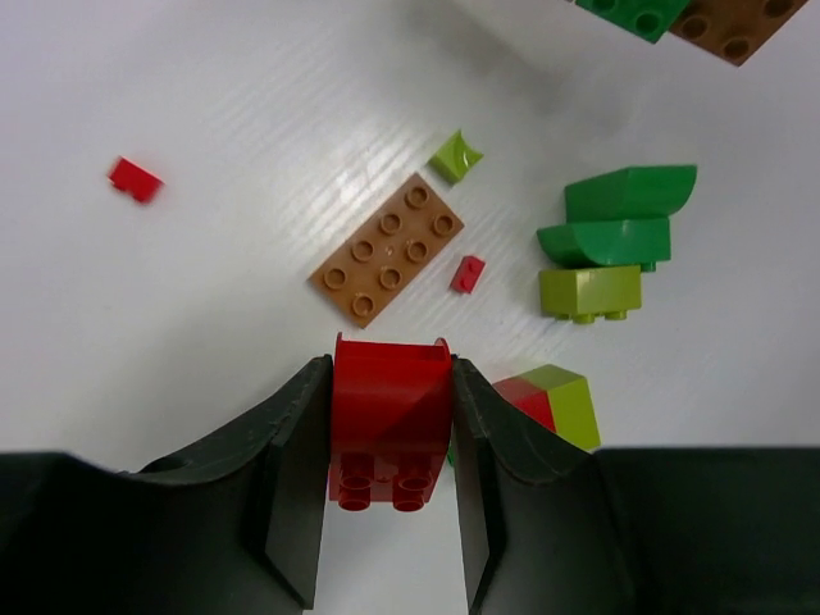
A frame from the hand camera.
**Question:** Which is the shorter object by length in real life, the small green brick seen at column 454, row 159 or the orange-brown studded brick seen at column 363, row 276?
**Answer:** small green brick

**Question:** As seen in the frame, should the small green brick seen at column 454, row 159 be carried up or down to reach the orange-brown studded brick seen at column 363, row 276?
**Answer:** down

